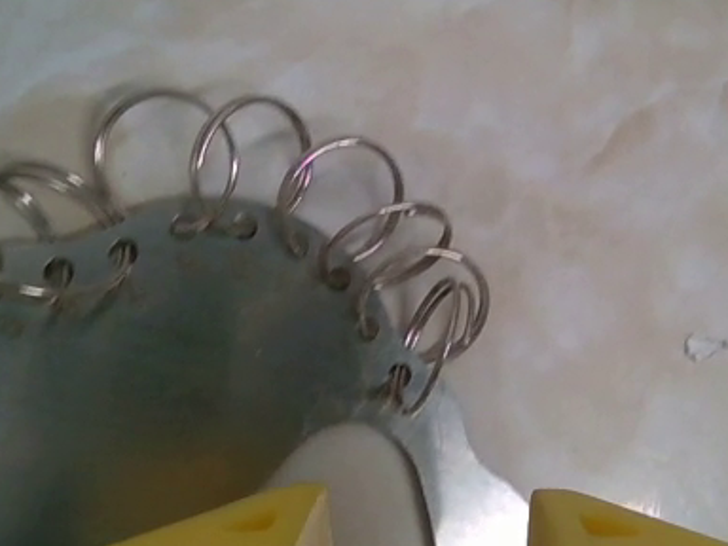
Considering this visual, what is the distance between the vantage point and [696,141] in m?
0.158

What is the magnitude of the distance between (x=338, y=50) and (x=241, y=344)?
5.7cm

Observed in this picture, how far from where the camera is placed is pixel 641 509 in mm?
140

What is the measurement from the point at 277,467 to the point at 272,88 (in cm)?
6.5

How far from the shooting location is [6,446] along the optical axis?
0.372 feet

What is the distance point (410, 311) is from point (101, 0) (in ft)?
0.245

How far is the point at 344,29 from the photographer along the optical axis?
13.9cm

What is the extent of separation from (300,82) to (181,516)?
7.6 centimetres

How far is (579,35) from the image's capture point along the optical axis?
0.154 meters

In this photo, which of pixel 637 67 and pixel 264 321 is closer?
pixel 264 321

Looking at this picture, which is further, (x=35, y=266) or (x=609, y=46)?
(x=609, y=46)

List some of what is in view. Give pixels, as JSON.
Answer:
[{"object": "keyring", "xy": [173, 359]}]

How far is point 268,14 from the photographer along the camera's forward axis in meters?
0.135

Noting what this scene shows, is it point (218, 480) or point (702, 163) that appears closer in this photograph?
point (218, 480)

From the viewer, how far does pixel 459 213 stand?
5.50 inches

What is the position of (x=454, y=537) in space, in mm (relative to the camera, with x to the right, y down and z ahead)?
(16, 46, 129)

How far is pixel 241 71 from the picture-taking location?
132 millimetres

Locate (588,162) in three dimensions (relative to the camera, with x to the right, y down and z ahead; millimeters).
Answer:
(46, -23, 150)
